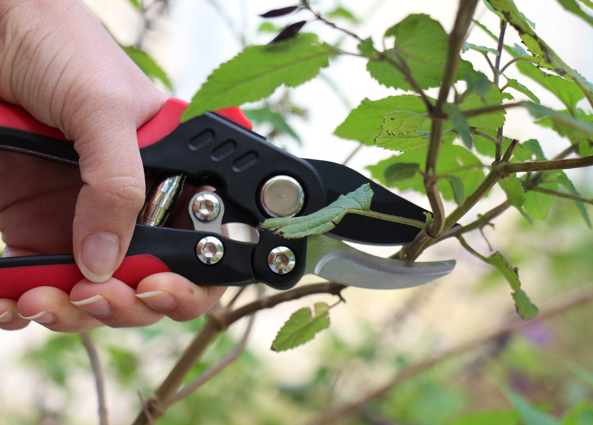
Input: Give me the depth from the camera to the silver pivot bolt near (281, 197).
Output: The estimated depth of the silver pivot bolt near (281, 197) from the camera is 22.0 cm.
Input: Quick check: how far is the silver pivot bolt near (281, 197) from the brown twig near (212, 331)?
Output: The 3D distance between the silver pivot bolt near (281, 197) and the brown twig near (212, 331) comes to 5.5 cm.
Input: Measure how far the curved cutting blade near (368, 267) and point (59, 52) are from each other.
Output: The distance of the curved cutting blade near (368, 267) from point (59, 52) is about 12.4 cm.
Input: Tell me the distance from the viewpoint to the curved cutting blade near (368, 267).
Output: The estimated depth of the curved cutting blade near (368, 267) from the camera is 20.7 cm.
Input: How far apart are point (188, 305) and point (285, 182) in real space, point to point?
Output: Point (188, 305) and point (285, 182) are 5.6 cm apart.
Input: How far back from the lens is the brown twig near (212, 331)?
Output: From where the picture was taken, the brown twig near (212, 331) is about 22.6 cm away.
